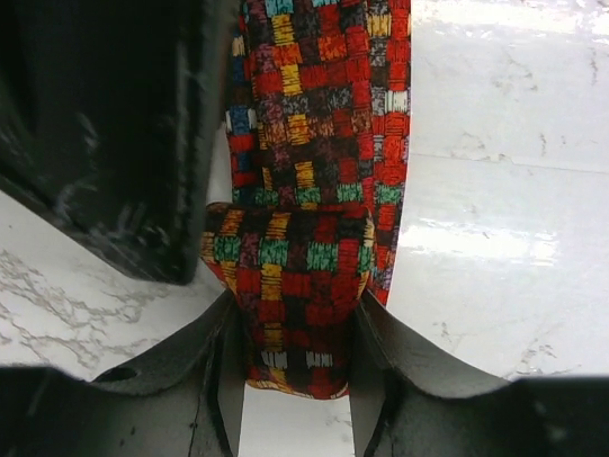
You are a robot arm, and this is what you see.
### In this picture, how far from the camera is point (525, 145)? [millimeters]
144

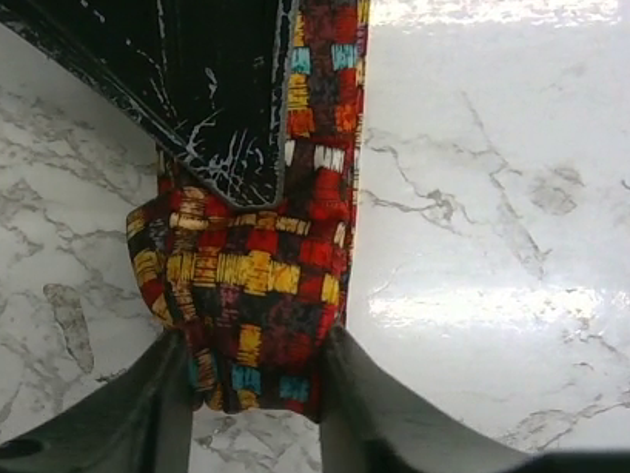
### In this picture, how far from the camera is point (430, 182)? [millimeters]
161

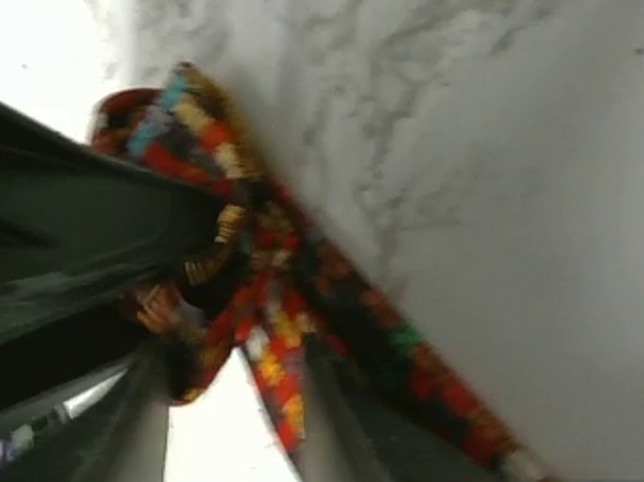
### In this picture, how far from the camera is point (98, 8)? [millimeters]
206

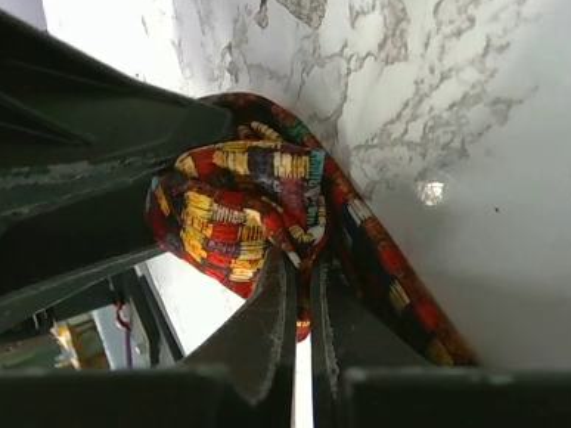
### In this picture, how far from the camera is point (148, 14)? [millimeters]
253

